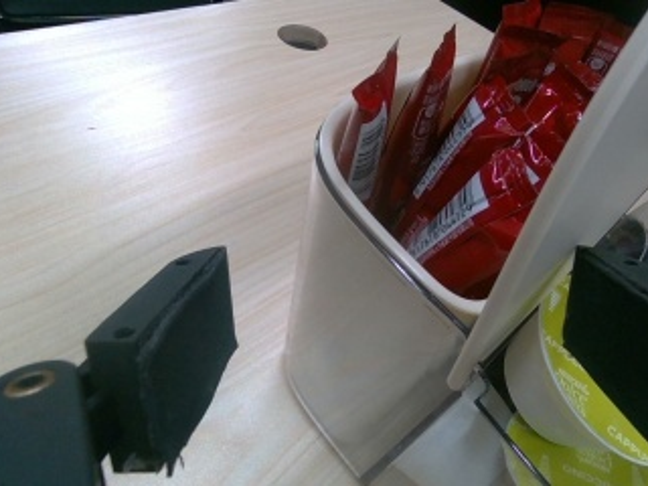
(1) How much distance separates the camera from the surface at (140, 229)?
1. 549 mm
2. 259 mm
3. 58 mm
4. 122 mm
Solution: 2
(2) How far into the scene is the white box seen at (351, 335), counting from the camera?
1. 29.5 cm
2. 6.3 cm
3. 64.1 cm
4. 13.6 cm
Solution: 4
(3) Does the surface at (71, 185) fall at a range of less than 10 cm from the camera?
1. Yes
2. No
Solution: 2
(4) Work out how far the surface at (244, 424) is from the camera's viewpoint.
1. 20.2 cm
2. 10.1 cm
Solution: 1
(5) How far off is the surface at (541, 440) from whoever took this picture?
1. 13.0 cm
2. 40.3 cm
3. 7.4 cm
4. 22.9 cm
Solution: 1
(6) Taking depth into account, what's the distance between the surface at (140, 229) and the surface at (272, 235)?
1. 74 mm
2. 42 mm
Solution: 1
